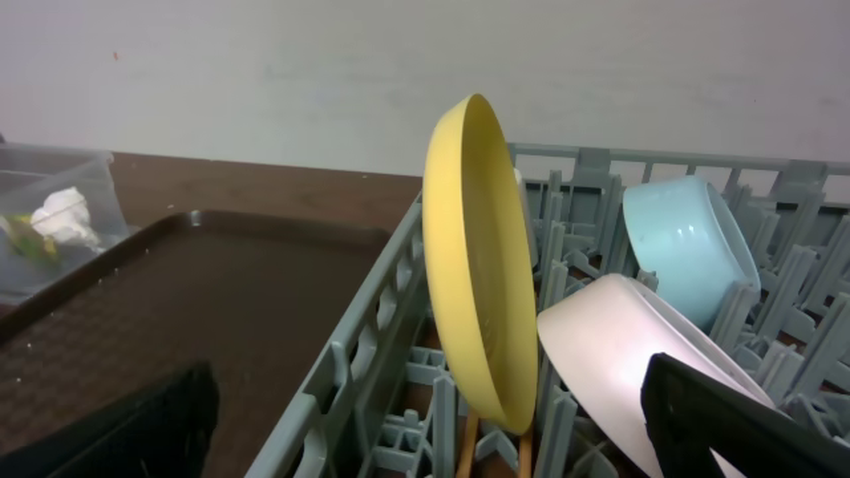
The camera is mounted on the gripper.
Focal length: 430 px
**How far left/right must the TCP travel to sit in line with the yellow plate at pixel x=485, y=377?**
right: 0.025 metres

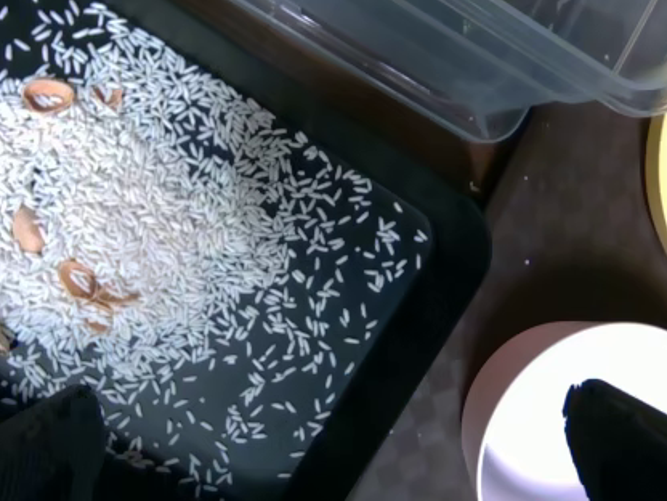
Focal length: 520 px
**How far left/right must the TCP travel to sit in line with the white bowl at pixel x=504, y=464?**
right: 0.087 metres

